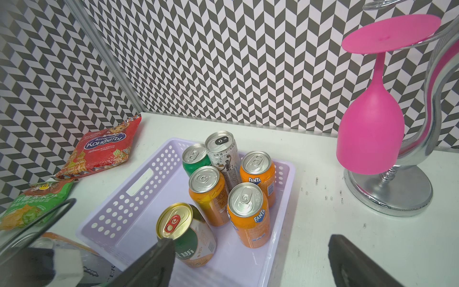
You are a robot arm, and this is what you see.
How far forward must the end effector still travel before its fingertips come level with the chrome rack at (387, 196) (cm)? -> About 18 cm, forward only.
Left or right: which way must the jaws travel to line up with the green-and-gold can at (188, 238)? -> It's left for the green-and-gold can at (188, 238).
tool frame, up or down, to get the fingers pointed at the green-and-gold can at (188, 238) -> In gripper coordinates, pointing straight at the green-and-gold can at (188, 238) requires the gripper to move down.
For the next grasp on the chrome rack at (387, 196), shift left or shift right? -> Right for the chrome rack at (387, 196).
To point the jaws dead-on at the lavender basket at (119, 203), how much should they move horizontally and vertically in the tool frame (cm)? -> In the tool frame, pointing the fingers straight at the lavender basket at (119, 203) calls for a shift of 27 cm to the left and 16 cm down.
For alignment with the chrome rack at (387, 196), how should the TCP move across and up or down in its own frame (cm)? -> Aligning the claw with the chrome rack at (387, 196) in gripper coordinates takes 28 cm to the right and 12 cm down.
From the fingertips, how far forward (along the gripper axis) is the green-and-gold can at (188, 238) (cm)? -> 9 cm along the approach axis.
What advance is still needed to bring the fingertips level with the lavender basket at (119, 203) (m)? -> The lavender basket at (119, 203): 0.19 m.
